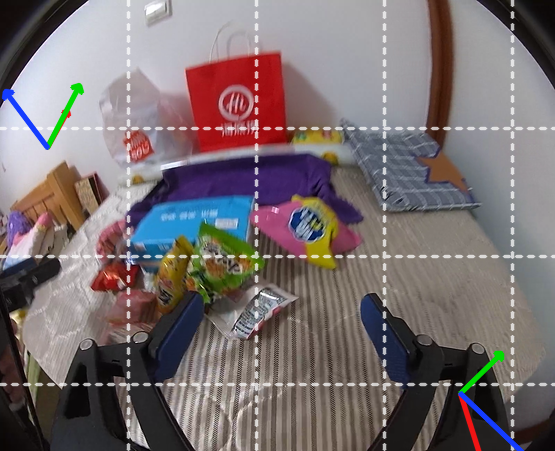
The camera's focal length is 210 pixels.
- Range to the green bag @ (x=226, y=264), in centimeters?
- Estimated at 18.3 centimetres.
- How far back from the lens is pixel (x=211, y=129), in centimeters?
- That's 46.6 centimetres.
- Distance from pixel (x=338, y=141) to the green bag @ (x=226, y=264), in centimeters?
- Straight line: 46.1 centimetres.
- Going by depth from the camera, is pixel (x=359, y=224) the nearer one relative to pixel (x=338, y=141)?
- yes
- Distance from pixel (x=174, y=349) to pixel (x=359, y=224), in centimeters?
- 28.8 centimetres
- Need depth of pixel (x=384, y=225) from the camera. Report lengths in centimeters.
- Close to 29.5 centimetres.
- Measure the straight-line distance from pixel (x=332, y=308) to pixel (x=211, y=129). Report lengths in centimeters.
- 48.5 centimetres
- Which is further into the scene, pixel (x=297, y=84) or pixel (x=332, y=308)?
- Pixel (x=297, y=84) is deeper.
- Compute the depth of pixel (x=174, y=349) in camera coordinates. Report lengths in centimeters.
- Roughly 7.0 centimetres.
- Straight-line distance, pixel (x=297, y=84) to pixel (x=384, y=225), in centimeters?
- 44.6 centimetres
